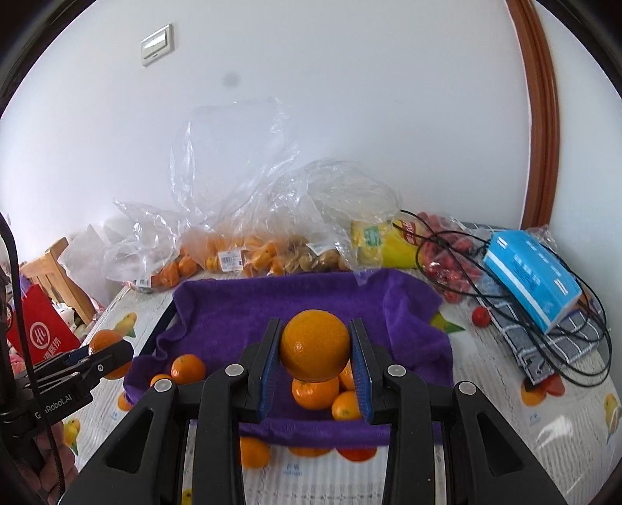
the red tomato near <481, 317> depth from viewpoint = 243 millimeters
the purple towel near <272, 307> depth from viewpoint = 329 millimeters
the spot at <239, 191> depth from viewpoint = 273 millimeters
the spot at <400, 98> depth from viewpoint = 334 millimeters
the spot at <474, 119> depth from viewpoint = 327 millimeters
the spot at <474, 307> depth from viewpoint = 269 millimeters
